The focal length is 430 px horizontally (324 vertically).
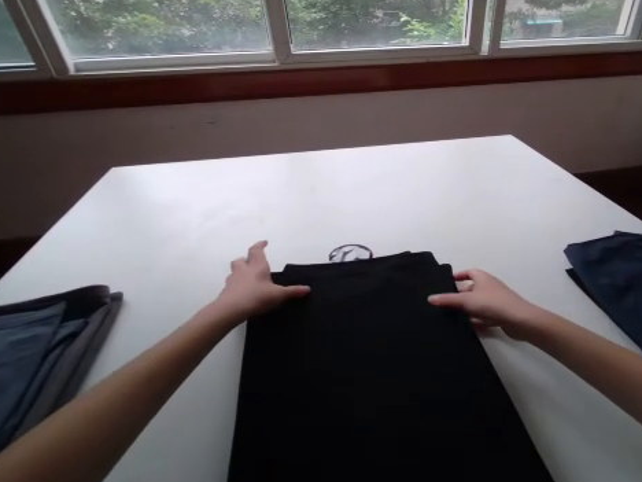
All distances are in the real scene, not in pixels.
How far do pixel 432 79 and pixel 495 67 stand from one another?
276 millimetres

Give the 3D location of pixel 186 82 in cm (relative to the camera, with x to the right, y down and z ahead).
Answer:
(-47.6, -72.9, 145.6)

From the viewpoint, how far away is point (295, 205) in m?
0.74

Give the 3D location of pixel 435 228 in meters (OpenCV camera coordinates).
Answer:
(0.171, -0.024, 0.634)

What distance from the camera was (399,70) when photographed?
154.7 centimetres

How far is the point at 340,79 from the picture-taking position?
1.58 m

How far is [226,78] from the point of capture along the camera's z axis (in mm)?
1460

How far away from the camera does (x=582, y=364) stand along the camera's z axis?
338 millimetres

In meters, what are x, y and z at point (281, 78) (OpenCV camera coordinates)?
(-0.156, -0.799, 1.509)

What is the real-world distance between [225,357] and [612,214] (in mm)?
588

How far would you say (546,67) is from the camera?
1573mm

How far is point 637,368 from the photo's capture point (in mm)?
295

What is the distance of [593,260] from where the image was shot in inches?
20.48

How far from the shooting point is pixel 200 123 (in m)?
1.62
